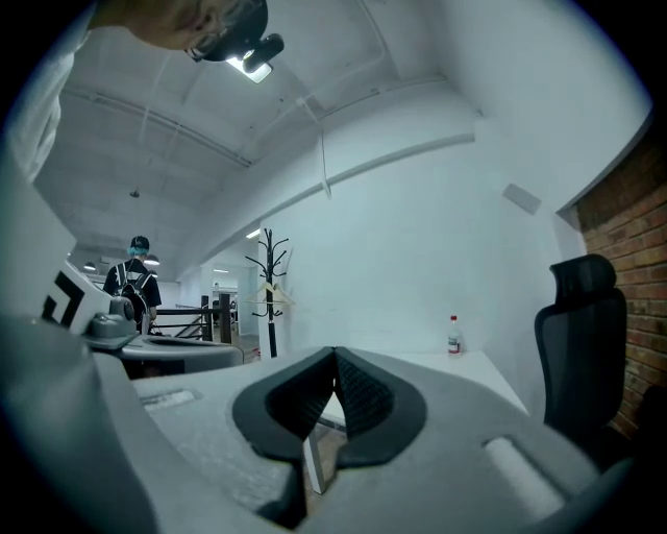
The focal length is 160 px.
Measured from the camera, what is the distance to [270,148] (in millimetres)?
2133

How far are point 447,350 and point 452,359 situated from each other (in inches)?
3.50

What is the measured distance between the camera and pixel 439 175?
884 mm

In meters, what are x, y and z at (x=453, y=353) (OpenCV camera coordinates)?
(0.614, 0.450, 0.627)

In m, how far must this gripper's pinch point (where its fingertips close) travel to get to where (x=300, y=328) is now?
1.35

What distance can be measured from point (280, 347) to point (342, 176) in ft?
5.67

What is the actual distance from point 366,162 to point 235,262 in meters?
4.19

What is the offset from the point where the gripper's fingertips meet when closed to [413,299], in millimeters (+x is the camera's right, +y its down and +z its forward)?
(490, 158, 780)

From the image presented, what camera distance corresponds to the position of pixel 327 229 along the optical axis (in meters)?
1.32

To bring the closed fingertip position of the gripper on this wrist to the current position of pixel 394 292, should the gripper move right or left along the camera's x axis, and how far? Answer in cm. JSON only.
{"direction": "right", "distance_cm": 39.4}

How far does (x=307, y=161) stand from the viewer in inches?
60.88

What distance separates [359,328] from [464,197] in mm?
1116

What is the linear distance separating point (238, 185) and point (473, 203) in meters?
3.49

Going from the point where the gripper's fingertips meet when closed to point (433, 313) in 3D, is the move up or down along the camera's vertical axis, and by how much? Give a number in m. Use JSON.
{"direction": "down", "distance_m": 0.229}

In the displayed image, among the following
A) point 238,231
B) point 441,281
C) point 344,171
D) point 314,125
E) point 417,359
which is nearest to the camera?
point 417,359

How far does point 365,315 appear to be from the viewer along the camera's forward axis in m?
1.03

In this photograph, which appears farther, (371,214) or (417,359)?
(371,214)

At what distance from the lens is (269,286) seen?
1.19 meters

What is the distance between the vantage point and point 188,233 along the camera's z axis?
407.9 cm

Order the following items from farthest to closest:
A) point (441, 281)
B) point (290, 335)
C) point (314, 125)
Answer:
point (314, 125), point (290, 335), point (441, 281)

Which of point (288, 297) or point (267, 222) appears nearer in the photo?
point (288, 297)

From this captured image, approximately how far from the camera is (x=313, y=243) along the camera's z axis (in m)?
1.39

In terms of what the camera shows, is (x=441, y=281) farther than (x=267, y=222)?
No

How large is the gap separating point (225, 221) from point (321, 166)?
227.7 centimetres

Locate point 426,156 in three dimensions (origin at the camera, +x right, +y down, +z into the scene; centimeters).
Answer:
(69.8, -81.3, 94.3)

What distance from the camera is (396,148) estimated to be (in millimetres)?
1016

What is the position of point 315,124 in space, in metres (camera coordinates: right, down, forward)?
(-0.240, -1.821, 1.630)
